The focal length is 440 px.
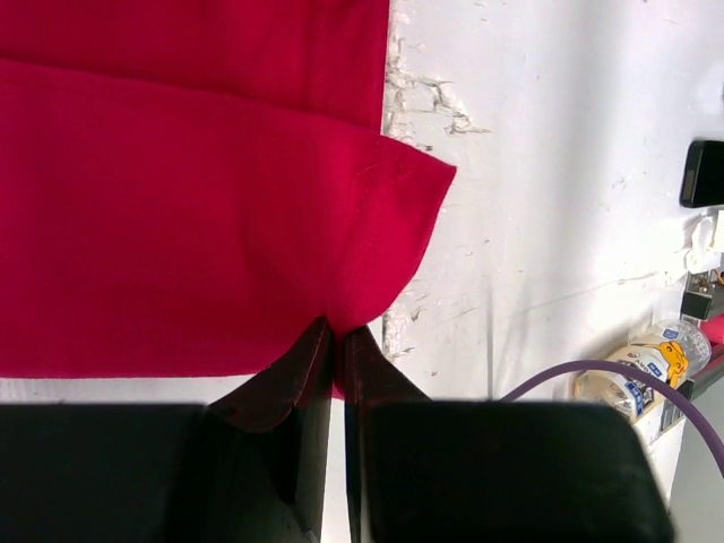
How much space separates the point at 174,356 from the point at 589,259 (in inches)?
14.88

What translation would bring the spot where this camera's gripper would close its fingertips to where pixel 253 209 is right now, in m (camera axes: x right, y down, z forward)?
(-0.042, -0.048, 0.053)

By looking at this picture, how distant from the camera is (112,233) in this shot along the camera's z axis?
0.187 meters

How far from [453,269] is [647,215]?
0.956ft

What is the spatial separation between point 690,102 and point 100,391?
59.1 cm

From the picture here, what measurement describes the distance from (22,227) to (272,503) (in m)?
0.167

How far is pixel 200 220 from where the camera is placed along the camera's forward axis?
0.198m

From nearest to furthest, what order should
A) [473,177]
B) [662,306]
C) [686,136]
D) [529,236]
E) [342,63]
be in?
[342,63], [473,177], [529,236], [686,136], [662,306]

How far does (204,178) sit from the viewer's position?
0.196 m

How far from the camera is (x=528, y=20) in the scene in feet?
0.985

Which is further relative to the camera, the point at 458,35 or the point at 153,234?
the point at 458,35

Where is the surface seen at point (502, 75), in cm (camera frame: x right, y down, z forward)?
(9.9, -13.8, 29.7)

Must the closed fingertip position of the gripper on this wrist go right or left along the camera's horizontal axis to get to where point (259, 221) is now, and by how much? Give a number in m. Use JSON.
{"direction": "left", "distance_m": 0.039}

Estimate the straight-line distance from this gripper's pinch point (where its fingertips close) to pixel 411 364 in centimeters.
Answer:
16.9

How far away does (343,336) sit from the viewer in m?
0.136

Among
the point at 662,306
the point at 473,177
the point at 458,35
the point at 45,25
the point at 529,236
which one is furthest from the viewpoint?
the point at 662,306

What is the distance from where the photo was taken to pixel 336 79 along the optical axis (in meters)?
0.222

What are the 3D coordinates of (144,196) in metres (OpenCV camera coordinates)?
(-0.091, -0.035, 0.189)

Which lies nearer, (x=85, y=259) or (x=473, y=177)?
(x=85, y=259)

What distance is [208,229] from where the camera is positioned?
0.200 meters

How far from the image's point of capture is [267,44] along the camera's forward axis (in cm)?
20.2

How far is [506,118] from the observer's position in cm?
30.8

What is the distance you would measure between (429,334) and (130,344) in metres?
0.191

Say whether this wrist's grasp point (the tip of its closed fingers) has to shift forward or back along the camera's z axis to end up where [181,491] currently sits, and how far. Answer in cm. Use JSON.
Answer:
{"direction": "back", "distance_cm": 10.8}

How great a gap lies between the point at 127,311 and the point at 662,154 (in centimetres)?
51.2

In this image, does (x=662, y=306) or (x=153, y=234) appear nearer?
(x=153, y=234)

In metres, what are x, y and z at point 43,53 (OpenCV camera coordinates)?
(-0.116, -0.083, 0.162)
